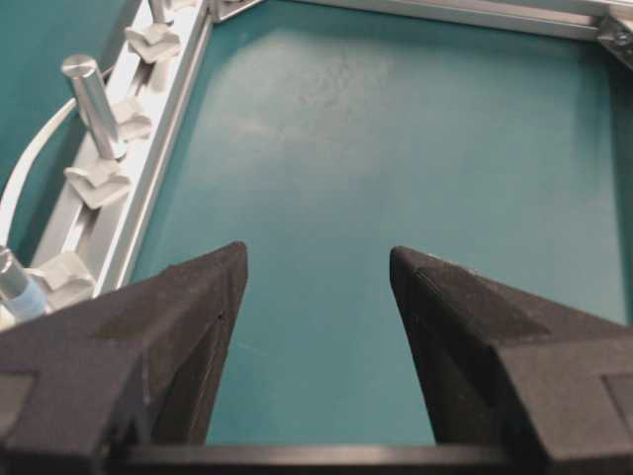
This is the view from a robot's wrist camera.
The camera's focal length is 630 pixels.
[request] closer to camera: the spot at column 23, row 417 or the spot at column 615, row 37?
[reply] the spot at column 23, row 417
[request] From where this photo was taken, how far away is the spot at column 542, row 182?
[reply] about 30.5 centimeters
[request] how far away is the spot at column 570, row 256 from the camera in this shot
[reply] about 28.5 centimeters
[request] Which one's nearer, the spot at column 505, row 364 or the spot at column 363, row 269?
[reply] the spot at column 505, row 364
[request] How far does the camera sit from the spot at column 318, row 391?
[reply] about 25.2 centimeters
